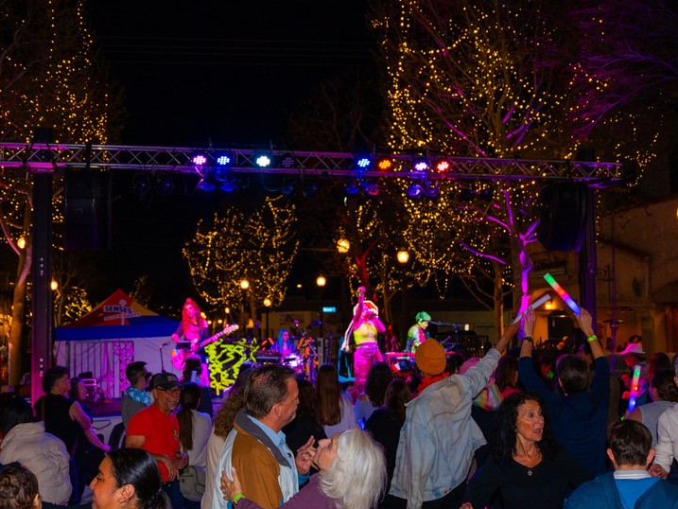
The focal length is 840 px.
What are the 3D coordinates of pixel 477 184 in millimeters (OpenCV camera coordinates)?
(3681, -1853, 22501)

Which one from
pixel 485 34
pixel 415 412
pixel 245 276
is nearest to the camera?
pixel 415 412

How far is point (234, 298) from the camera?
153 feet

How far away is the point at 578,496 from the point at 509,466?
80cm

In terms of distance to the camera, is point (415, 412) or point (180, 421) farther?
point (180, 421)

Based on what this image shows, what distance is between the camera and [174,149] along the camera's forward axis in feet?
47.9

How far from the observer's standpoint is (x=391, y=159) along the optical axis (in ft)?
50.8

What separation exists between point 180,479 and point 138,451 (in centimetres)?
400

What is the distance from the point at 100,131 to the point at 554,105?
11989 millimetres

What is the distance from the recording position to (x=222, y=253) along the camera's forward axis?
4675 centimetres

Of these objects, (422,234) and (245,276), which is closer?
(422,234)

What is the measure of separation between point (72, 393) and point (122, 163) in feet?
17.6

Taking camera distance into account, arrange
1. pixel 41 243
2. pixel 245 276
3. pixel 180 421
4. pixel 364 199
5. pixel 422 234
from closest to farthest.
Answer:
1. pixel 180 421
2. pixel 41 243
3. pixel 422 234
4. pixel 364 199
5. pixel 245 276

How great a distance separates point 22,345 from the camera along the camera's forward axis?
22968 mm

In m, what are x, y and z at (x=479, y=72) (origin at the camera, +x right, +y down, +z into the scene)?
(3.49, -4.51, 20.93)

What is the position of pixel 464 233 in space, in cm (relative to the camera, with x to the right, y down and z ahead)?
(356, -60, 2388)

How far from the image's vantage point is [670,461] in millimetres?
4743

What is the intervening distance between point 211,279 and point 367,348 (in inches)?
1189

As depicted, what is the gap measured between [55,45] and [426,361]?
1604 cm

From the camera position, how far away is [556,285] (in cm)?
662

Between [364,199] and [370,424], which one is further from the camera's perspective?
[364,199]

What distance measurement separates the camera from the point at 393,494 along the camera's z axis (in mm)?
6007

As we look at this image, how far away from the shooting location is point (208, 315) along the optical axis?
4763 centimetres
